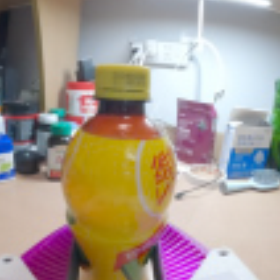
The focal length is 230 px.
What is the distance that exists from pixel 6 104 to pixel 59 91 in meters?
0.160

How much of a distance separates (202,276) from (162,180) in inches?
1.78

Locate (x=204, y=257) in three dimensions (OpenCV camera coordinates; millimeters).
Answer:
(32, 55, 95)

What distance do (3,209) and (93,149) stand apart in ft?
1.003

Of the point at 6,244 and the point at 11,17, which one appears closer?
the point at 6,244

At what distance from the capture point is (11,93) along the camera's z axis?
592 mm

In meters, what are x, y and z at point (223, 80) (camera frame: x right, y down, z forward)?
(0.275, -0.190, 0.703)

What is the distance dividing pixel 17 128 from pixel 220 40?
652 mm

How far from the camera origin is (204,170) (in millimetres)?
551

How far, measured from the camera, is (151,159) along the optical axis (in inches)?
3.55

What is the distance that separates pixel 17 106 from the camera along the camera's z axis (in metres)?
0.471

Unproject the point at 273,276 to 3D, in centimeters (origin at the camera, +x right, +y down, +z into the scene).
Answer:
(17.6, 17.3, 21.4)

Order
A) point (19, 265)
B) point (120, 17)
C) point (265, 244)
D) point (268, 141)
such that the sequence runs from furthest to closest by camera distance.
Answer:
1. point (120, 17)
2. point (268, 141)
3. point (265, 244)
4. point (19, 265)

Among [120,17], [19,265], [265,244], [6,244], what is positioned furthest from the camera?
[120,17]

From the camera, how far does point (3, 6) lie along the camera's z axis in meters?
0.640

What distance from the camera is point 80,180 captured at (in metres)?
0.088

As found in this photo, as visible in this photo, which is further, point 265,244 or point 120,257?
point 265,244

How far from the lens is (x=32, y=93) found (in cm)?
61.0

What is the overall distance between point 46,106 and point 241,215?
0.501 meters

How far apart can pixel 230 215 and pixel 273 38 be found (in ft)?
2.028

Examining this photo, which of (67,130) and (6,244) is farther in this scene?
(67,130)

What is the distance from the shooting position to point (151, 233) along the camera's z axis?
10.1 cm

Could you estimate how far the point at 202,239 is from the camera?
0.301 m
